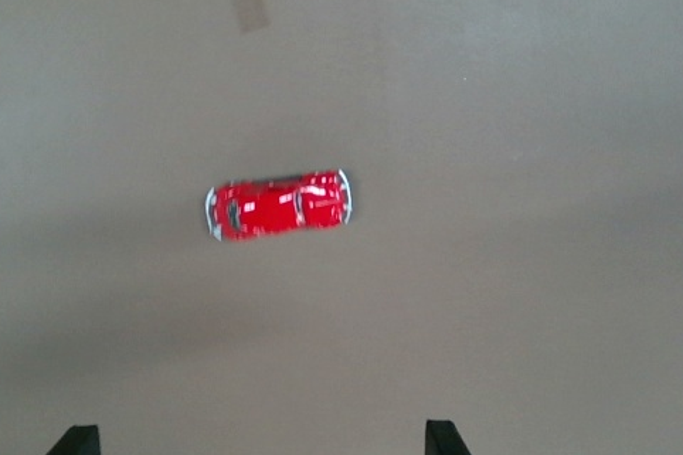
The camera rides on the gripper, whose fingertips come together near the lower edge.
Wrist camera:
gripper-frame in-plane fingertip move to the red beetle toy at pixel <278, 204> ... left: 0.3 inches, up: 2.2 inches
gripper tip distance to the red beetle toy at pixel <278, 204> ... 10.8 inches
